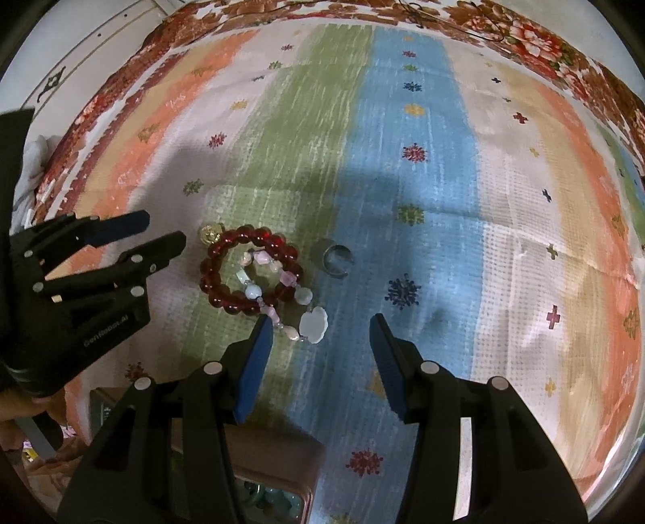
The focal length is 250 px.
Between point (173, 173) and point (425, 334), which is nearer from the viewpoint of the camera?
point (425, 334)

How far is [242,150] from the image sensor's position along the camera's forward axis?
20.6 cm

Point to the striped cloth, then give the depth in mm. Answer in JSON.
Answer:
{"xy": [423, 181], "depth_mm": 176}

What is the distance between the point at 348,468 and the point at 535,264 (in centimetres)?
20.7

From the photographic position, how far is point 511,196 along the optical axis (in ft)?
0.539

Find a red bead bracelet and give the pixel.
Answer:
[218, 278]

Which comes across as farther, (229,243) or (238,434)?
(229,243)

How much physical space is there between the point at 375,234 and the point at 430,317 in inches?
2.66

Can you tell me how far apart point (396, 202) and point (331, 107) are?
126 mm

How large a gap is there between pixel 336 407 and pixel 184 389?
0.103 meters

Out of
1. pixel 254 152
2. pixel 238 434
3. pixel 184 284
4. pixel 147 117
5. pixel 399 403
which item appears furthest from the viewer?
pixel 147 117

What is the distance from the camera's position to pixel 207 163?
206 mm

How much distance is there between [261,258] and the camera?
0.551 ft

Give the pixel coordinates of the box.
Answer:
(278, 490)

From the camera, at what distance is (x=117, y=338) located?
0.244ft

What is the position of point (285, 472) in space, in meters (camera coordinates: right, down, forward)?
(-0.023, 0.133, 0.112)

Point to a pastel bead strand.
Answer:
(282, 310)

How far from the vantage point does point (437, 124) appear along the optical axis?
19.3 cm

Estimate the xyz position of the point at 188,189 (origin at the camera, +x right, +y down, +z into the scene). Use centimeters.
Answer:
(-12.4, -6.6, 19.9)

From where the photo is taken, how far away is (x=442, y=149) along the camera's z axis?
0.184 meters

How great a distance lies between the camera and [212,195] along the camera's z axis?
0.193m
